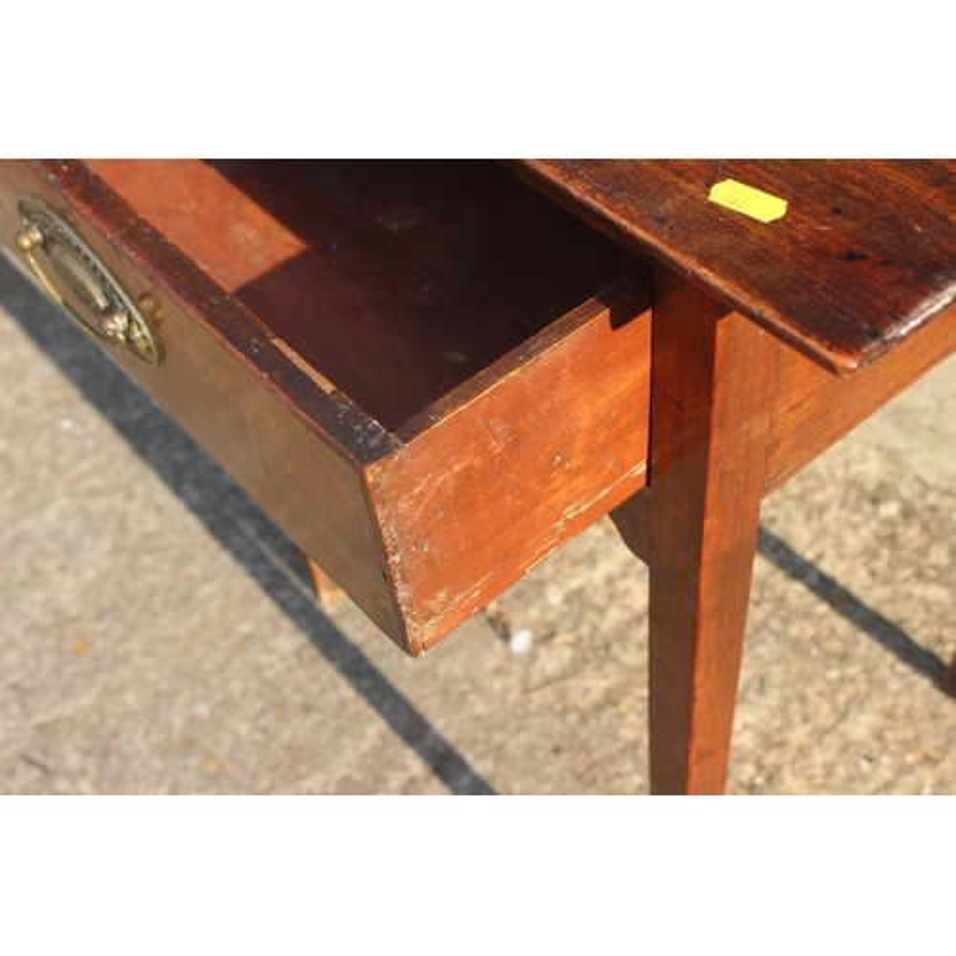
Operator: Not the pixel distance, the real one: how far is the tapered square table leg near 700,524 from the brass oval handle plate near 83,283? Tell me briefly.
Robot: ~28.6 centimeters
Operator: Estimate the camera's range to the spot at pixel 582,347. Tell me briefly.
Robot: About 74.0 centimeters.
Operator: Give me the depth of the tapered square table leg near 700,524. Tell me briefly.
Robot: 80.5 centimeters from the camera.
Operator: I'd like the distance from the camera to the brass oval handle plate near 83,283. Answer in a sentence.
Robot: Its depth is about 86.3 centimeters.
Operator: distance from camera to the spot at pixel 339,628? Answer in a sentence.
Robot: I'd say 123.6 centimeters.
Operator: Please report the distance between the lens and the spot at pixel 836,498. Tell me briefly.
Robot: 125.6 centimeters, roughly.
